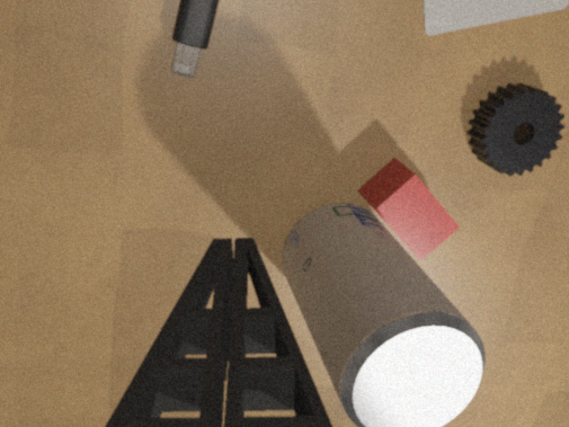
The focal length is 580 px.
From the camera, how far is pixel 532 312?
41.4cm

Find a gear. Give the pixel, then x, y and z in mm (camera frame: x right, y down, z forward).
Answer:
(526, 138), at (141, -44, 339)

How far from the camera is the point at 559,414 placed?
46.4 centimetres

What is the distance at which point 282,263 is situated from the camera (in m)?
0.345

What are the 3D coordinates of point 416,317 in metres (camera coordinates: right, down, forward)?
(0.053, 0.042, 0.237)

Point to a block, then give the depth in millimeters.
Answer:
(408, 207), 321 millimeters

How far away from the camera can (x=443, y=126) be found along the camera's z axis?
0.339m

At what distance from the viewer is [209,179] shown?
320mm

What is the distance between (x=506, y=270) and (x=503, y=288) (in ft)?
0.046

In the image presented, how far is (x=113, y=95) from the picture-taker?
0.951 ft

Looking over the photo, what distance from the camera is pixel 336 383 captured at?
25.1 cm

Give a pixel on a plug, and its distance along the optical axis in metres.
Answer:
(196, 14), 0.272 metres

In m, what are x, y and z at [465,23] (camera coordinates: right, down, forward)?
(0.099, -0.104, 0.315)

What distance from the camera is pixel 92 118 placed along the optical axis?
29.2 cm

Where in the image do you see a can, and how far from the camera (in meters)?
[380, 323], 0.238 meters

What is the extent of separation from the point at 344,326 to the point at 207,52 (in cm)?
15.1
